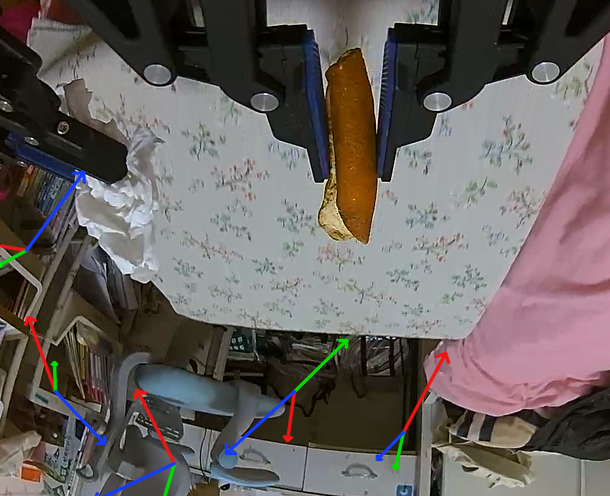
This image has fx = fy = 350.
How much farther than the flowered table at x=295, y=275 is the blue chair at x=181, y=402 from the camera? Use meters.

about 0.335 meters

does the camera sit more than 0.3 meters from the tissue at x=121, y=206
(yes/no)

no

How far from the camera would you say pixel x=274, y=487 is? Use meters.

about 1.103 meters

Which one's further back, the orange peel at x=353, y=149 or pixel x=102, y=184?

pixel x=102, y=184

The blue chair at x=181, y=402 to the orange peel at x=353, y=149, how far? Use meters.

about 0.849 meters

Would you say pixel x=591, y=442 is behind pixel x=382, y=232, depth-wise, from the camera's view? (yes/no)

yes

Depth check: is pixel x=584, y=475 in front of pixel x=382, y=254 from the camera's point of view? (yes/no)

no

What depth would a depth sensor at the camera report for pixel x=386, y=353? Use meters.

about 1.500 meters

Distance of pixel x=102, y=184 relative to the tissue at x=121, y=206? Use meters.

about 0.014 meters

